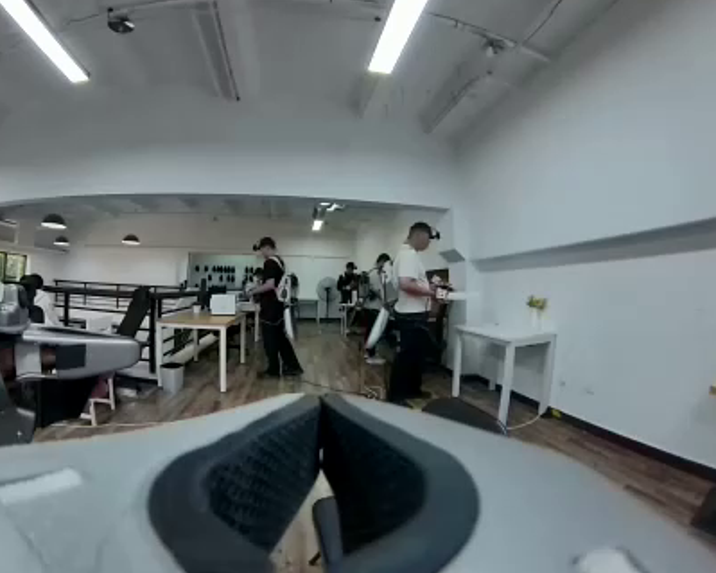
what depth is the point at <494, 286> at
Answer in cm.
Close to 297.9 cm.
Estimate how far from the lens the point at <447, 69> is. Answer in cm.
I'd estimate 225.3 cm.
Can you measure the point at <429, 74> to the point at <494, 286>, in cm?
Looks like 242.7 cm.
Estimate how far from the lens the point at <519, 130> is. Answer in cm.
Close to 227.2 cm.
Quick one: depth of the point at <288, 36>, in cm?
The depth is 186.5 cm.
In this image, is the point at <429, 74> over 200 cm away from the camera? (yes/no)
Yes.
